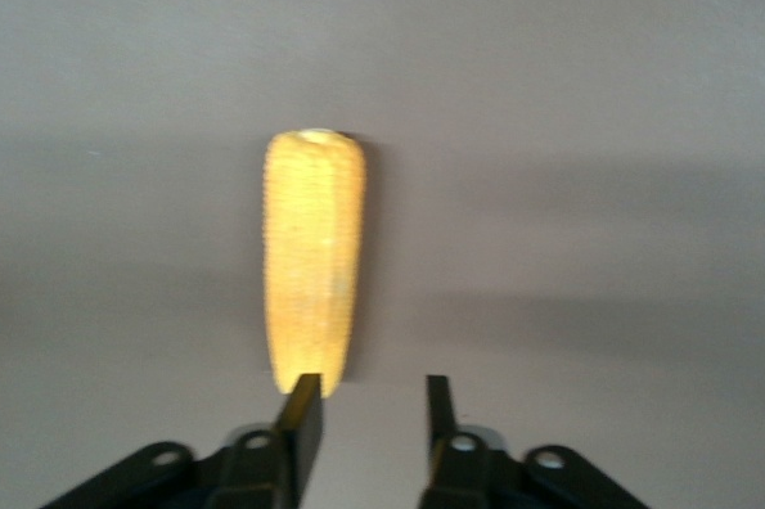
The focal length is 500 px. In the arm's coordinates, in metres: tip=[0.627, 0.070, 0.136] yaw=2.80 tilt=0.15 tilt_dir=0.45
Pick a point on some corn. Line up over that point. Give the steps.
Corn: at (316, 261)
Where the gripper would land: (411, 273)
Gap right in the image ≈ -0.046 m
Gap up in the image ≈ 0.019 m
Image right, in the arm's axes = (cos(yaw), sin(yaw)) = (cos(2.80), sin(2.80)) = (-0.942, 0.335)
Image up, in the arm's axes = (-sin(yaw), cos(yaw)) = (-0.335, -0.942)
Move = gap right · image right + gap up · image up = -0.046 · (-0.942, 0.335) + 0.019 · (-0.335, -0.942) = (0.037, -0.033) m
Goal = tip + move = (0.627, 0.070) + (0.037, -0.033) = (0.664, 0.037) m
Distance to move = √(0.037² + (-0.033)²) = 0.050 m
Lined up to begin with (within 0.02 m)? 0.050 ≥ 0.02, so no
